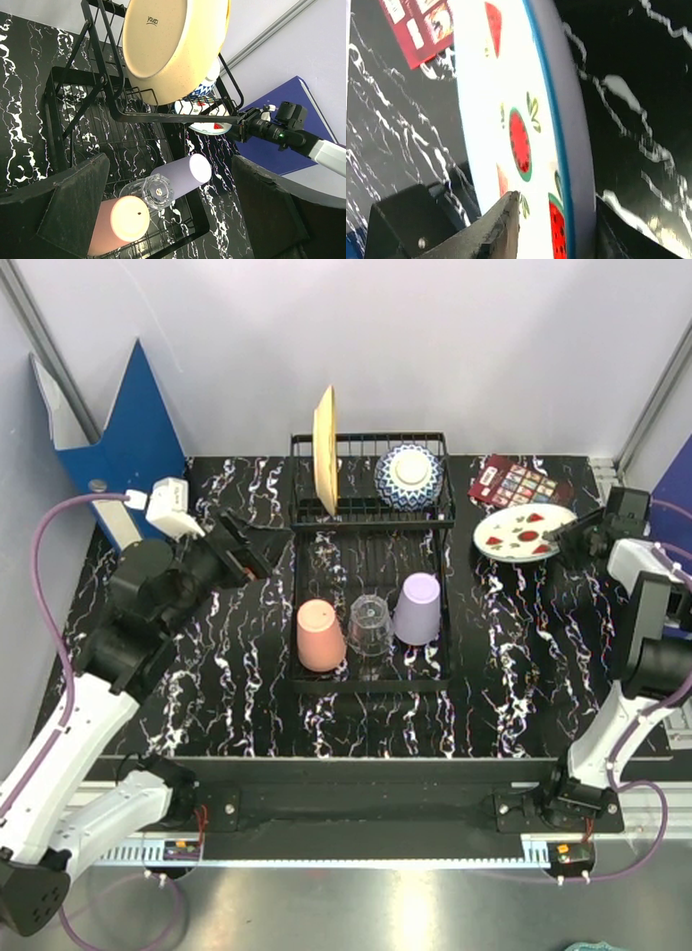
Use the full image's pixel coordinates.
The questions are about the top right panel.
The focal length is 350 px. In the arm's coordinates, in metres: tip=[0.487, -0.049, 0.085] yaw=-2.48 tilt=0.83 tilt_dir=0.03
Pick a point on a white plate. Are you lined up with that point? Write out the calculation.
White plate: pixel (519, 117)
Going straight down, the gripper lands at: (633, 152)
Gap right in the picture ≈ -0.055 m
Gap up in the picture ≈ 0.017 m
Picture right, in the arm's axes = (cos(yaw), sin(yaw)) = (cos(-2.48), sin(-2.48)) = (-0.789, -0.614)
Picture up, in the arm's axes = (-sin(yaw), cos(yaw)) = (0.614, -0.789)
Move = gap right × picture right + gap up × picture up = -0.055 × (-0.789, -0.614) + 0.017 × (0.614, -0.789) = (0.054, 0.020) m
Target = tip + move = (0.487, -0.049) + (0.054, 0.020) = (0.541, -0.029) m
Distance to move = √(0.054² + 0.020²) = 0.058 m
Lined up (within 0.02 m)? 0.058 ≥ 0.02, so no
